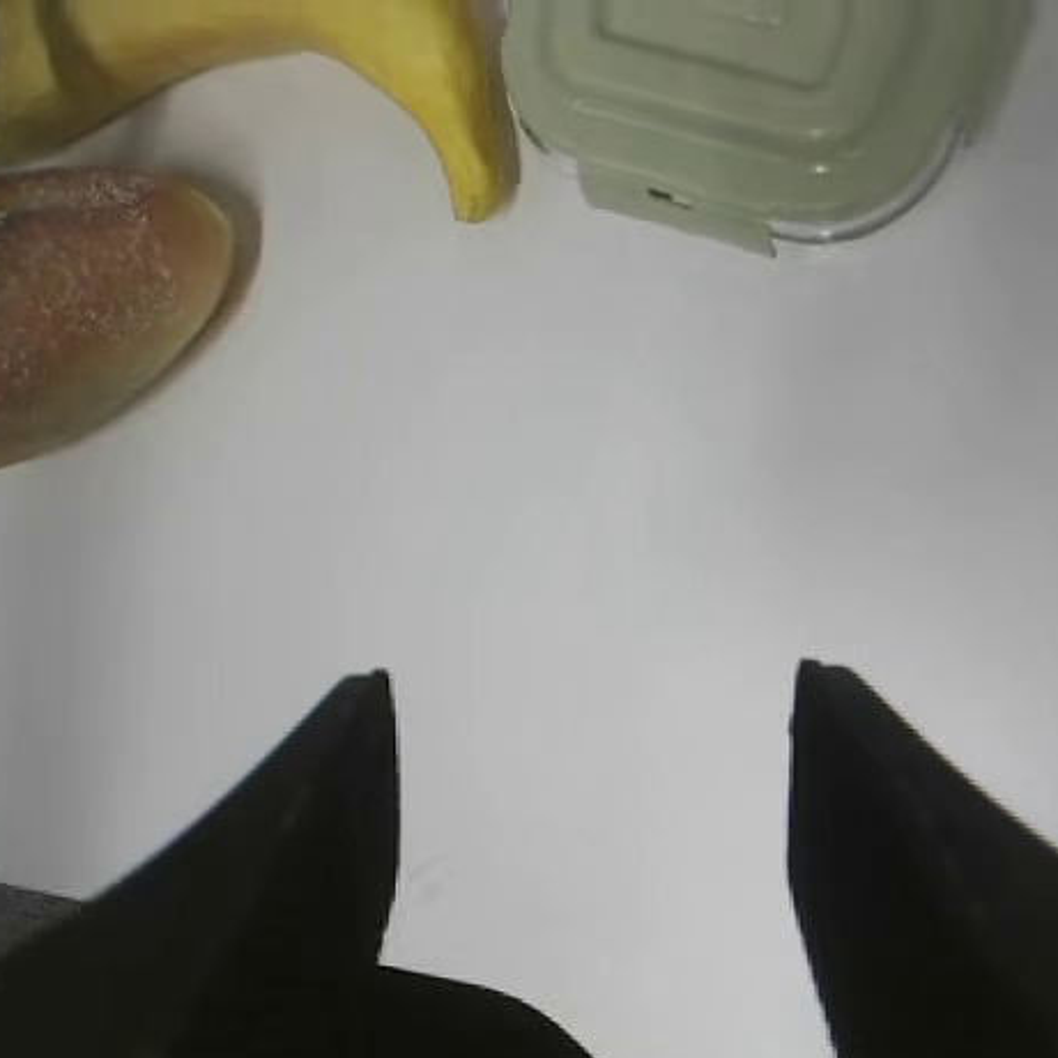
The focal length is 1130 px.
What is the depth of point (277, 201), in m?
0.34
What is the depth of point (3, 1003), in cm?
6.5
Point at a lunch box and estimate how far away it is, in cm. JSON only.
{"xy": [769, 102], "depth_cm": 23.2}
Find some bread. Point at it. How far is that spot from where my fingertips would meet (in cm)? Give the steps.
Where the fingertips would meet: at (590, 747), depth ≈ 12.1 cm
Bread: at (44, 309), depth ≈ 28.8 cm
Ahead = object depth - fingertip depth = 28.8 - 12.1 = 16.7 cm
Right of the fingertips ≈ -14.0 cm
Down from the fingertips ≈ -7.6 cm
Straight-line distance = √(ahead² + right² + down²) = √(16.7² + (-14.0)² + (-7.6)²) = 23.1 cm
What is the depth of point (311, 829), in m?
0.09
